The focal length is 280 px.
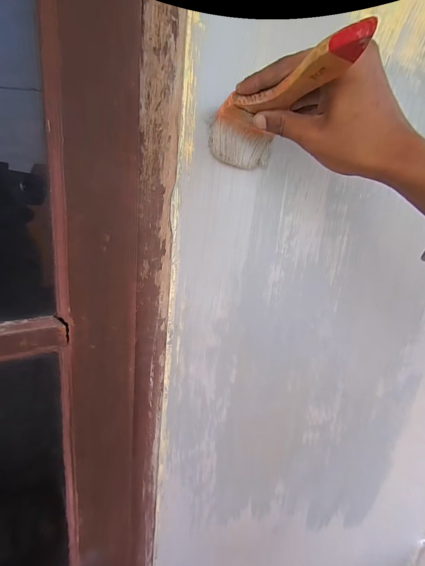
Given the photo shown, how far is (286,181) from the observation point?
340 millimetres

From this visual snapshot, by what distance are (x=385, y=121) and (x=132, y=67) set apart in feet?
0.665

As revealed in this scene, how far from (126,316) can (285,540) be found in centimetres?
57.7

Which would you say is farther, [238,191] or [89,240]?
[238,191]

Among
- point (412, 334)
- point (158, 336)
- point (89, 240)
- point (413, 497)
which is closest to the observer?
point (89, 240)

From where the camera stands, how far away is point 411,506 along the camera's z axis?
603 millimetres

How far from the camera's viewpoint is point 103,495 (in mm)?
320

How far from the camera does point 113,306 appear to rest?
0.271 meters

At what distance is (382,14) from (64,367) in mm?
500

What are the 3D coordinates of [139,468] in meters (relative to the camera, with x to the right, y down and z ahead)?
(-0.094, 0.239, 0.358)

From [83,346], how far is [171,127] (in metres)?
0.226

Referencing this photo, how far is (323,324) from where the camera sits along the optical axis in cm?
40.4

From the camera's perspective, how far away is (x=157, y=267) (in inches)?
11.79

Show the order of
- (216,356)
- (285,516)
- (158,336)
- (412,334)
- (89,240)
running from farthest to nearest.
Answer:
(285,516)
(412,334)
(216,356)
(158,336)
(89,240)

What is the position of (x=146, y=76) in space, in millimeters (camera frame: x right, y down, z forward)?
(-58, -182, 244)

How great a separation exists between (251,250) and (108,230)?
0.178m

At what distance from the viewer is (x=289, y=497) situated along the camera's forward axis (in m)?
0.502

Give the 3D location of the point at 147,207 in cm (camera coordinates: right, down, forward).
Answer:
(-6.4, -7.5, 27.5)

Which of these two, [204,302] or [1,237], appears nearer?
[204,302]

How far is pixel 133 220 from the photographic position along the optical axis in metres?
0.262

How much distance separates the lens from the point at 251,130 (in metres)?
0.297

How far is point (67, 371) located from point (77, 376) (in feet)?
0.037

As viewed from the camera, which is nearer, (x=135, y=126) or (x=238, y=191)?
(x=135, y=126)
